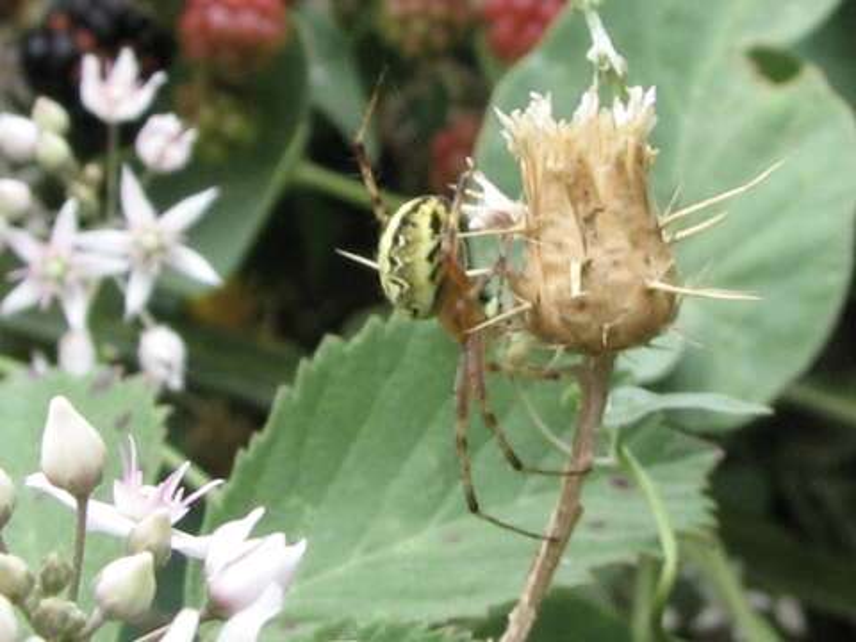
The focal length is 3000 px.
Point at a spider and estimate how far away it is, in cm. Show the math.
Location: (443, 296)
Endpoints: (371, 100), (525, 535)
Size in the image = √((525 - 371)² + (535 - 100)²) = 461 px
Actual size ≈ 3.6 cm
Depth = focal length × actual size / size in the image = 3000 × 3.6 / 461 = 23.4 cm
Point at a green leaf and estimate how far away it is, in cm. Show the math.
Location: (411, 484)
Endpoints: (236, 469), (707, 505)
Size in the image = √((707 - 236)² + (505 - 469)²) = 472 px
Actual size ≈ 4.3 cm
Depth = focal length × actual size / size in the image = 3000 × 4.3 / 472 = 27.3 cm
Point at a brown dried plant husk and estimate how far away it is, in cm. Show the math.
Location: (591, 234)
Endpoints: (575, 118), (609, 350)
Size in the image = √((609 - 575)² + (350 - 118)²) = 234 px
Actual size ≈ 1.7 cm
Depth = focal length × actual size / size in the image = 3000 × 1.7 / 234 = 21.8 cm
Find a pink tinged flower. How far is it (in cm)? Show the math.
Location: (138, 503)
Endpoints: (27, 484), (209, 539)
Size in the image = √((209 - 27)² + (539 - 484)²) = 190 px
Actual size ≈ 1.4 cm
Depth = focal length × actual size / size in the image = 3000 × 1.4 / 190 = 22.1 cm
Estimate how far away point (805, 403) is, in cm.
33.8
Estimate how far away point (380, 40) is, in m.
0.368
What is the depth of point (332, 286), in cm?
36.7
